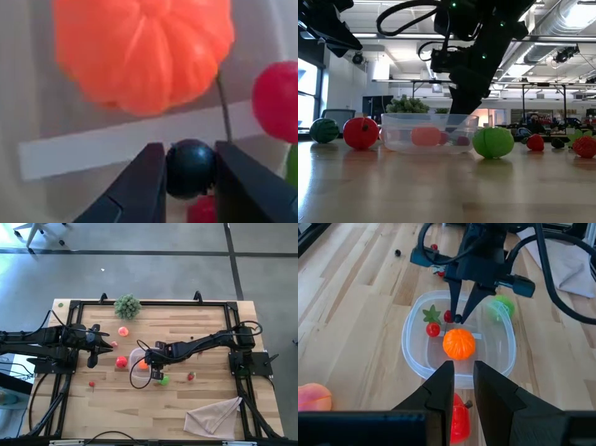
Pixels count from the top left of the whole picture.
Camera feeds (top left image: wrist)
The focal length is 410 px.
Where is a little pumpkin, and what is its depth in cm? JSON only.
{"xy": [143, 20], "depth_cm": 10.6}
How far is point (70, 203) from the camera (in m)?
0.137
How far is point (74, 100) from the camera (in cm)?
14.1
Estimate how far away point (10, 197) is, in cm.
13.5
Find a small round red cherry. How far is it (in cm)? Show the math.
Position in the image: (290, 100)
Edge pixels: (291, 60), (291, 142)
Span in the image = 142 − 60 = 82 px
Physical span ≈ 2.7 cm
Depth = focal length × physical span ÷ span in the image = 410 × 2.7 ÷ 82 = 13.5 cm
